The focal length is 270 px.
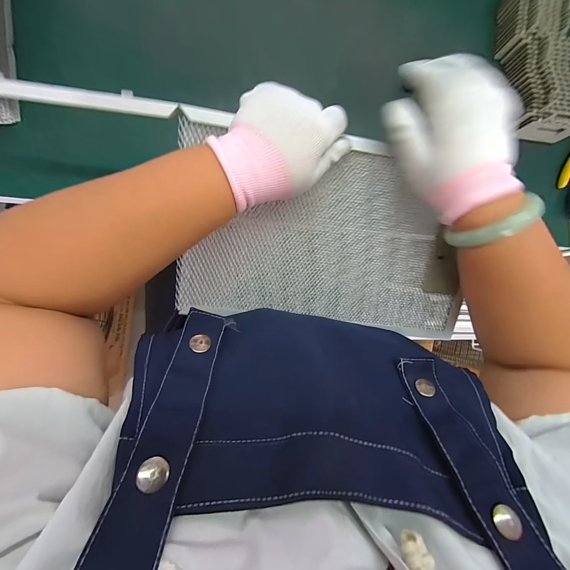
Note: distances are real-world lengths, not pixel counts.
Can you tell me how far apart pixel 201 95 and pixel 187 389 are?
1.746 feet

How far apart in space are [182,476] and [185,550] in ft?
0.09

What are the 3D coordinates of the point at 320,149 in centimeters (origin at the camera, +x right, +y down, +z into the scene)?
(3.1, -12.0, 23.6)

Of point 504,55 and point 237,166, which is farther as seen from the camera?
point 504,55

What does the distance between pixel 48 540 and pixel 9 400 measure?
0.06m

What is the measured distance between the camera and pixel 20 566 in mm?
93

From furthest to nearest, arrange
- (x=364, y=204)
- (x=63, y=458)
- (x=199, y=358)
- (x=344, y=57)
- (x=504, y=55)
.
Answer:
(x=344, y=57), (x=504, y=55), (x=364, y=204), (x=199, y=358), (x=63, y=458)

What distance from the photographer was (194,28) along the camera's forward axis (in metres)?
0.45

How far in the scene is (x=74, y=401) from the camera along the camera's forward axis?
0.14 metres

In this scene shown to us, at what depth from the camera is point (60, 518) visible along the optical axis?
10.5 cm

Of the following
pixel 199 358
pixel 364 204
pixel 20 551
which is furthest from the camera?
pixel 364 204

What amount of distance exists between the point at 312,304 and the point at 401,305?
4.32 inches

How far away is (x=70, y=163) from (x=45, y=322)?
343 mm

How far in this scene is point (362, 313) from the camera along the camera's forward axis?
341 millimetres

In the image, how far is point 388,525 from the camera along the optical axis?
141mm

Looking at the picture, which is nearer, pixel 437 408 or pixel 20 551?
pixel 20 551

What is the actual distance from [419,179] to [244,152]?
15.8 centimetres

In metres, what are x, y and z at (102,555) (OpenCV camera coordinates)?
(-0.072, 0.107, 0.105)

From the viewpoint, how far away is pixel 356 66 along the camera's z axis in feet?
1.63

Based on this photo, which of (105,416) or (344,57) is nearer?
(105,416)

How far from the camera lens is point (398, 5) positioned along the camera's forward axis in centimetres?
43.3

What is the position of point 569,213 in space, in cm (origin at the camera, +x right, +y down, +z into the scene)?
(45.9, -11.5, 43.0)

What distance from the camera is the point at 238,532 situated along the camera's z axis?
130mm
